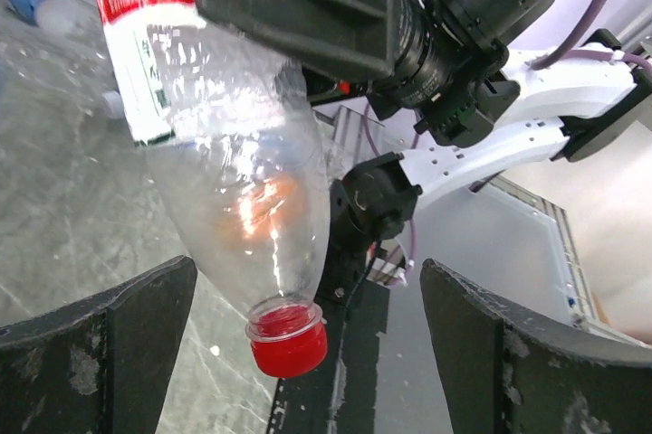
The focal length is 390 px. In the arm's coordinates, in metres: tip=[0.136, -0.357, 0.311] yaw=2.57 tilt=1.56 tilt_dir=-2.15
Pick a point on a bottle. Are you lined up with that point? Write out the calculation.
Bottle: pixel (220, 119)
Going straight down, the gripper lands at: (306, 265)
Gap right in the image ≈ -0.045 m
Gap up in the image ≈ 0.023 m
Image right, in the arm's axes = (cos(yaw), sin(yaw)) = (cos(2.57), sin(2.57)) = (-0.841, 0.541)
Image up, in the arm's axes = (-sin(yaw), cos(yaw)) = (-0.541, -0.841)
Move = gap right × image right + gap up × image up = -0.045 × (-0.841, 0.541) + 0.023 × (-0.541, -0.841) = (0.025, -0.044) m
Target = tip + move = (0.136, -0.357) + (0.025, -0.044) = (0.161, -0.401) m
Length of the move = √(0.025² + (-0.044)²) = 0.051 m
Lined up (within 0.02 m)? 0.051 ≥ 0.02, so no
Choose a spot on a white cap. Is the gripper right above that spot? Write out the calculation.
White cap: pixel (110, 97)
Going straight down, the gripper lands at: (306, 265)
Gap right in the image ≈ -0.169 m
Gap up in the image ≈ 0.328 m
Image right, in the arm's axes = (cos(yaw), sin(yaw)) = (cos(2.57), sin(2.57)) = (-0.841, 0.541)
Image up, in the arm's axes = (-sin(yaw), cos(yaw)) = (-0.541, -0.841)
Move = gap right × image right + gap up × image up = -0.169 × (-0.841, 0.541) + 0.328 × (-0.541, -0.841) = (-0.035, -0.367) m
Target = tip + move = (0.136, -0.357) + (-0.035, -0.367) = (0.101, -0.724) m
Length of the move = √((-0.035)² + (-0.367)²) = 0.369 m
Lined up (within 0.02 m)? 0.369 ≥ 0.02, so no
